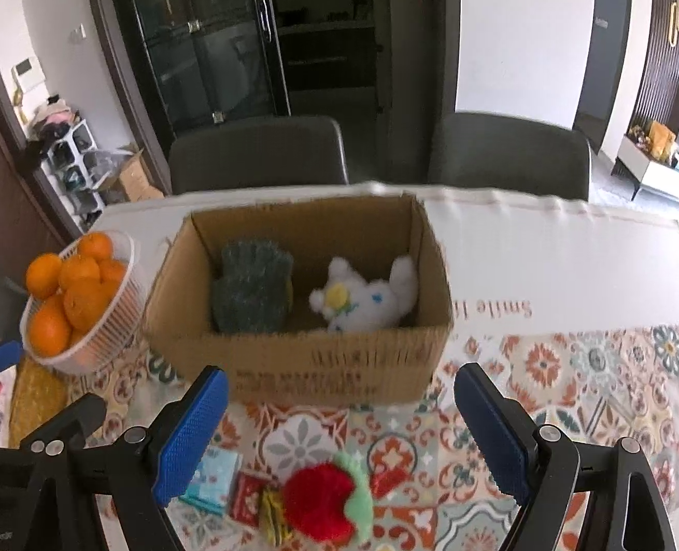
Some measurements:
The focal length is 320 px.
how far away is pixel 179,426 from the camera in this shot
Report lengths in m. ~0.076 metres.
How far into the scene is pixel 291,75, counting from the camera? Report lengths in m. ~2.701 metres.
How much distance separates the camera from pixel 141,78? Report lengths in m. ~1.149 metres.
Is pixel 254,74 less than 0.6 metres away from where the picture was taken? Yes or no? No.
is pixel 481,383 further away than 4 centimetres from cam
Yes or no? Yes.
